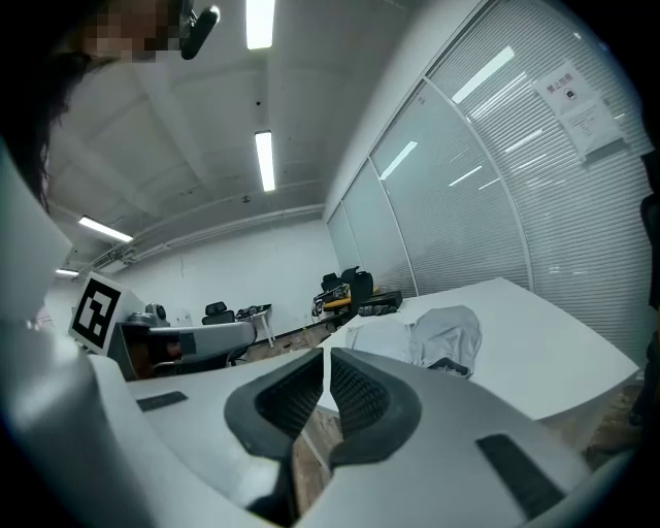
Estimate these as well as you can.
depth from camera for the spot at pixel 240,265
Use meters. Return JSON.
Answer: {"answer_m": 3.1}
In this picture, how far from the camera is the spot at pixel 325,287? Use meters. Return JSON.
Answer: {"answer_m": 3.4}
Depth reading at the spot at pixel 419,295? Use meters. Return JSON.
Answer: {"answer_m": 1.6}
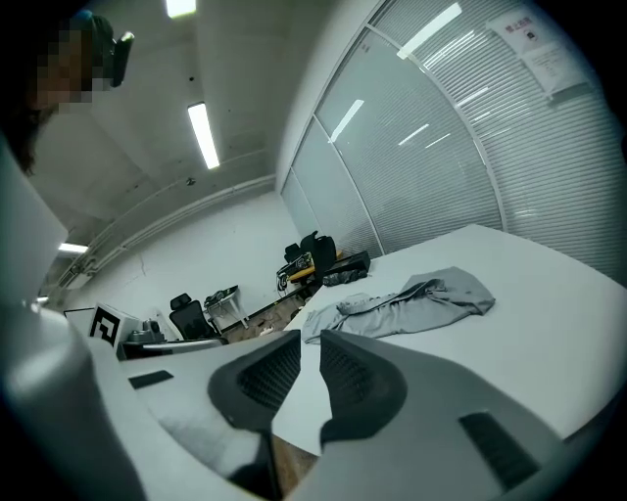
depth from camera for the spot at pixel 330,220
Use meters. Return JSON.
Answer: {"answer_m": 2.1}
In this picture, how far from the camera is the spot at pixel 404,149? Use meters. Return JSON.
Answer: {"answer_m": 0.8}
Depth reading at the spot at pixel 299,242? Use meters. Return JSON.
Answer: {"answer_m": 3.4}
